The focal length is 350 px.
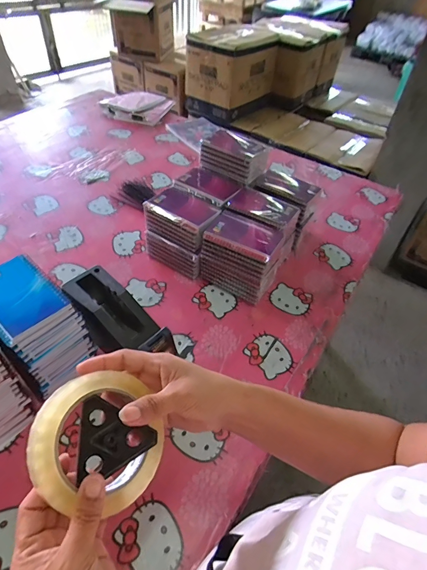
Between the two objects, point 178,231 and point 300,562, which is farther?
point 178,231

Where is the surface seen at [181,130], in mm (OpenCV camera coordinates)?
(-107, -520, 1189)

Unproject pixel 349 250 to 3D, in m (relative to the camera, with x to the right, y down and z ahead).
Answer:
(0.314, -0.079, 0.814)

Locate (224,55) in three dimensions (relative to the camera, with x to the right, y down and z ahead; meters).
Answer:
(0.054, -1.164, 1.789)

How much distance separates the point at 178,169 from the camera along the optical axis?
101.9cm

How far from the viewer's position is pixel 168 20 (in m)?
2.193

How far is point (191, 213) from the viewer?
702mm

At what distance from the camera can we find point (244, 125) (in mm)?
2118

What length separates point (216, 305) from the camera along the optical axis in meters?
0.680

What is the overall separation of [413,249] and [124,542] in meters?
1.814

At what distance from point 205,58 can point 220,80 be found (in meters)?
0.129

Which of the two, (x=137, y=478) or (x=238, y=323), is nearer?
(x=137, y=478)

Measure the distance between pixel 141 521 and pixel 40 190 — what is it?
0.788 metres

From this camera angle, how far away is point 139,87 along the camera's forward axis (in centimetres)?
231.8

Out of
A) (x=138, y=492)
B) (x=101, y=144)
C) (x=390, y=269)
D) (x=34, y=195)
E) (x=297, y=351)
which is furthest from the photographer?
(x=390, y=269)

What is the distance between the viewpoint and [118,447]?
11.05 inches

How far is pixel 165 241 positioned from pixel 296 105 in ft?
6.474

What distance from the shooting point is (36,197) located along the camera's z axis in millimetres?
880

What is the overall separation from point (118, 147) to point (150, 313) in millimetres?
666

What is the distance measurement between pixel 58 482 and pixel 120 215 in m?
0.683

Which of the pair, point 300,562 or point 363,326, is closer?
point 300,562

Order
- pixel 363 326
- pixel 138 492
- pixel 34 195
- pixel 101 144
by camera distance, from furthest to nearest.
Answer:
1. pixel 363 326
2. pixel 101 144
3. pixel 34 195
4. pixel 138 492

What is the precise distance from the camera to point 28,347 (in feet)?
1.487
